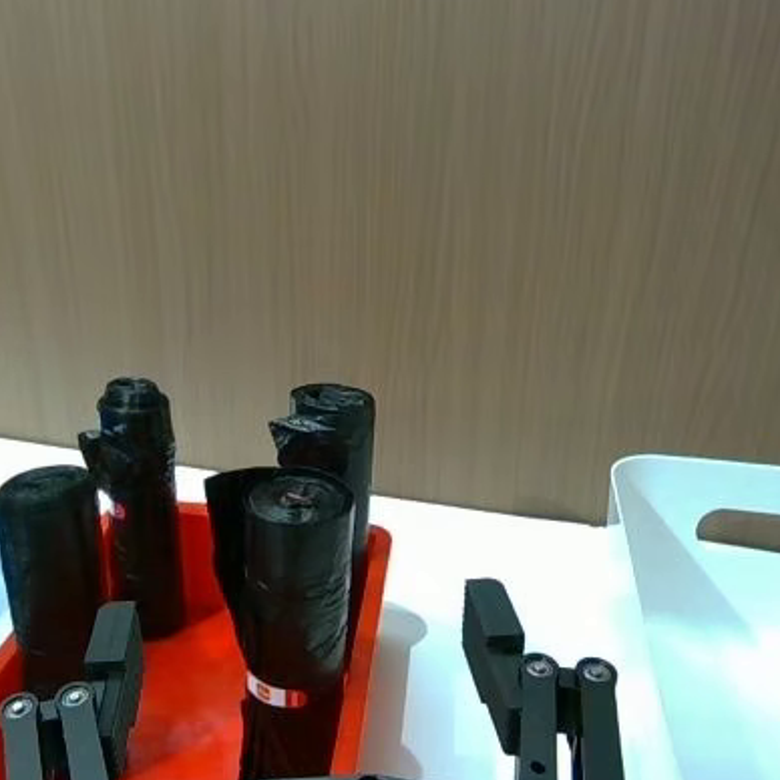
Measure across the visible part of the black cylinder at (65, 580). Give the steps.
Real size ≈ 4.0 cm
Endpoints: (7, 588), (101, 576)
Size in pixels = √((101 − 7)² + (588 − 576)²) = 95 px
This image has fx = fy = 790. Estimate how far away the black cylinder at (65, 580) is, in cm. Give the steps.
Depth = focal length × real size / size in pixels = 790 × 4.0 / 95 = 33.3 cm
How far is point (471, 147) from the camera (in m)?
0.537
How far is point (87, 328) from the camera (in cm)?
68.5
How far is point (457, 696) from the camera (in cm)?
44.8
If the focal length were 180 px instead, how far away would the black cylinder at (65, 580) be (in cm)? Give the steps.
Depth = focal length × real size / size in pixels = 180 × 4.0 / 95 = 7.6 cm
